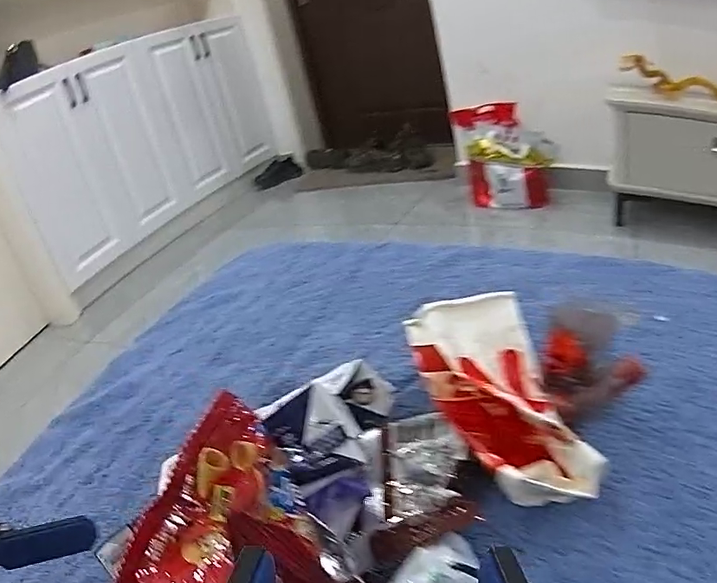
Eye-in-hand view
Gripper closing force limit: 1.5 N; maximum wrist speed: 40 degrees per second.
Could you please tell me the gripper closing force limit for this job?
The gripper closing force limit is 1.5 N.
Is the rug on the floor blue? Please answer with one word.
Yes
How far back from the lens is pixel (634,148), in metres? A rough figure will do.
~1.39 m
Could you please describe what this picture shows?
A pile of crumpled, colourful wrappers and packaging lies on a blue rug in a tiled room with white cabinets, a dark door and a low grey cabinet in the background.
Let me know the depth of pixel (678,232). Answer in metres. A rough figure will do.
~1.45 m
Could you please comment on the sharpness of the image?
Somewhat soft, with some motion blur.
Could you work out the distance between pixel (634,148) and the blurred red wrapper located at (582,355), in metres? A rough figure will do.
~1.42 m
